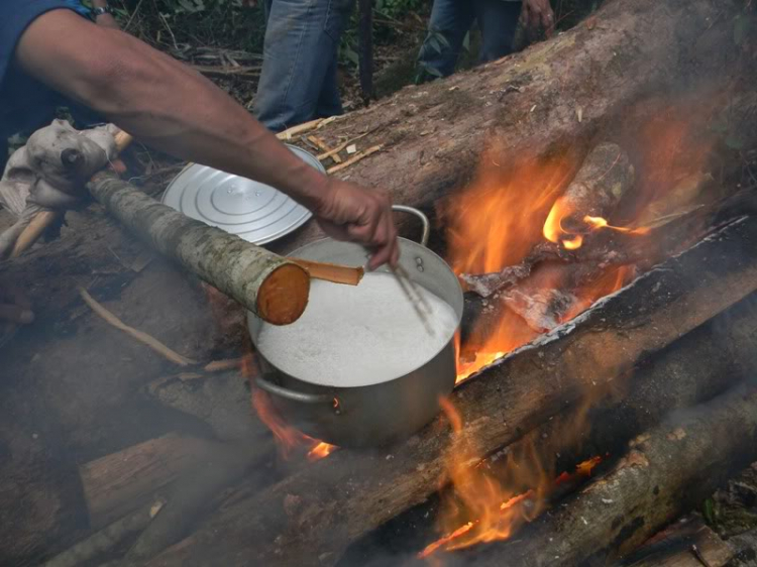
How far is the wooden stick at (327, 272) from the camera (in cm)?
181.2
